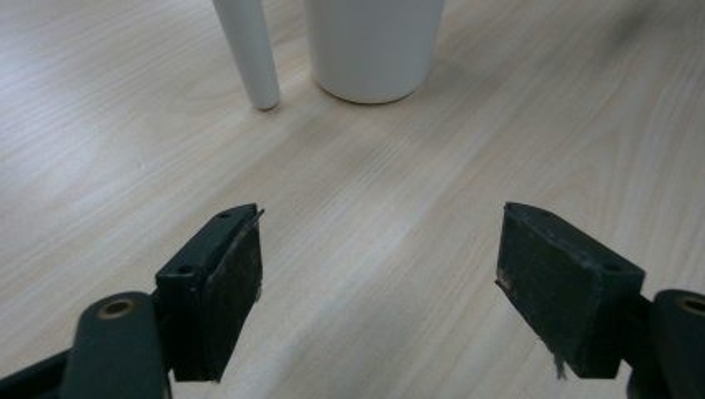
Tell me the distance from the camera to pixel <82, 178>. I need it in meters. 0.176 meters
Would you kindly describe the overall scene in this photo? A gripper with two dark, worn jaws is held open above a pale surface with a wood-grain pattern. Beyond the jaws, near the top edge, are the lower parts of two white objects: a slim one with a rounded end and a wider one with a round base. Nothing is being held between the jaws.
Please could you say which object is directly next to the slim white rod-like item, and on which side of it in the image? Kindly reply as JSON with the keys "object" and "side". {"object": "wide white round-based object", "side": "right"}
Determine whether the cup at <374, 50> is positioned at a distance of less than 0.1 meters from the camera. No
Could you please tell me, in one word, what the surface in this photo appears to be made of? Wood
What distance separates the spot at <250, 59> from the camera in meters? 0.172 meters
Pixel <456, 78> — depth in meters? 0.215 meters
